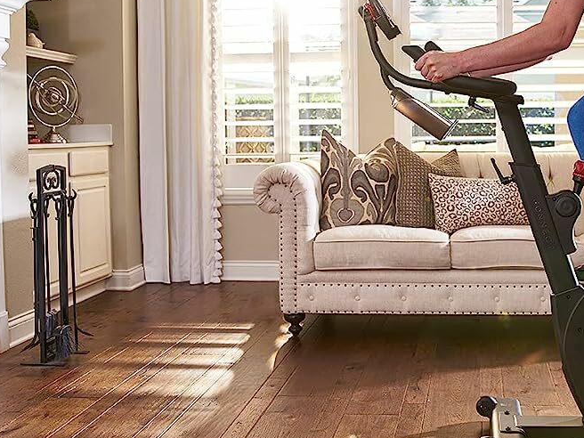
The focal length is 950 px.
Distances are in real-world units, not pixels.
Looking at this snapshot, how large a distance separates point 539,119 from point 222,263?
6.85ft

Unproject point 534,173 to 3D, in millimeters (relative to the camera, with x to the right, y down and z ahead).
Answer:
(630, -118, 2414)

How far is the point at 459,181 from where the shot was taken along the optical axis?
4.48 meters

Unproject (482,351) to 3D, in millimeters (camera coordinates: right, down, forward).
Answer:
(790, 548, 3894)

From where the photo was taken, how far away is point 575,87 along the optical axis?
536cm

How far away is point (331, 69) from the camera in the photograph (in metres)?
5.63

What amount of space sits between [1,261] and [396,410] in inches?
77.4

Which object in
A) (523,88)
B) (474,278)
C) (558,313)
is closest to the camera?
(558,313)

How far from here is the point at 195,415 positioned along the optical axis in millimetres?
3099

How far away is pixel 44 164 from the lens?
479 centimetres

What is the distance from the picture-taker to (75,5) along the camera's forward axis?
18.5 feet

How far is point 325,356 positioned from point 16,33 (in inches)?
78.3

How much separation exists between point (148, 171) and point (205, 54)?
769mm

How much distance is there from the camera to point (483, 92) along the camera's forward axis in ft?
7.61

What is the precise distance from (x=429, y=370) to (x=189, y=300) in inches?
77.9

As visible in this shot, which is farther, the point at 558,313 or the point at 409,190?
the point at 409,190

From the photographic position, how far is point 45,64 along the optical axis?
5.54 metres

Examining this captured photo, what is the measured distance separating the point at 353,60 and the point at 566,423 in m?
3.41

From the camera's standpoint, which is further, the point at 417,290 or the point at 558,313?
the point at 417,290

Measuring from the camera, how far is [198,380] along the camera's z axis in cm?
354

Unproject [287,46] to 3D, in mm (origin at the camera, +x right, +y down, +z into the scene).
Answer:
(-20, -1024, 5655)

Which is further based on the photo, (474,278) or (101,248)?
(101,248)

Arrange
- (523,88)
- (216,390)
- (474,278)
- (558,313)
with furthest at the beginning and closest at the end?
(523,88)
(474,278)
(216,390)
(558,313)
